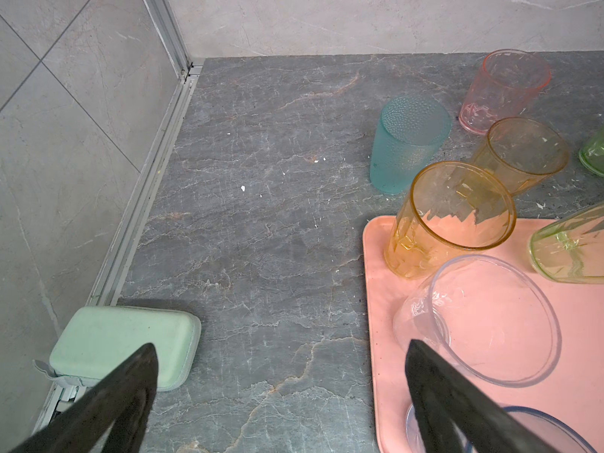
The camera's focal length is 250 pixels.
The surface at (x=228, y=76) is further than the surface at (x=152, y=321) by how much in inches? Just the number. 9.2
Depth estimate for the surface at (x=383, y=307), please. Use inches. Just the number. 12.9
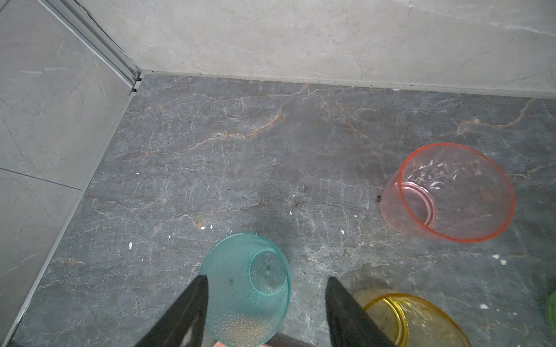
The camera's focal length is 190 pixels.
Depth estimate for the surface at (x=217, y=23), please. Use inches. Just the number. 12.6
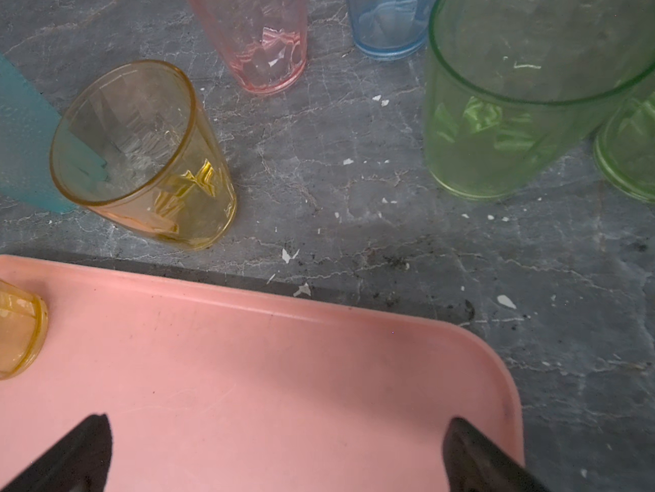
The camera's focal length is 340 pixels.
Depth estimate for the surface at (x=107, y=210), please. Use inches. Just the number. 5.8
